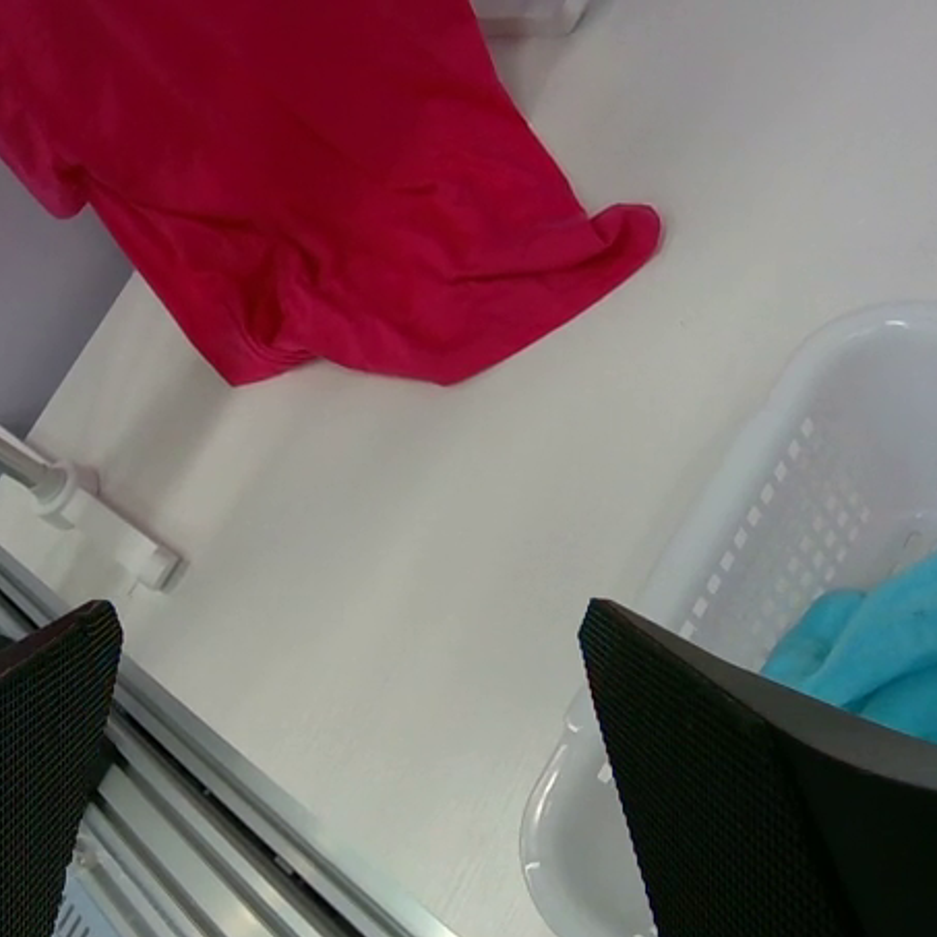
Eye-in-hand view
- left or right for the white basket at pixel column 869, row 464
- Right.
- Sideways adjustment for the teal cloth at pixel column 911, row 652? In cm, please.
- 20.8 centimeters right.
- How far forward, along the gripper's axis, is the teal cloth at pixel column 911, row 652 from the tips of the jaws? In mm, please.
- ~67 millimeters.
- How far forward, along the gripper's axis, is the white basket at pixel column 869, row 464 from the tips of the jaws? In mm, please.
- ~146 millimeters.
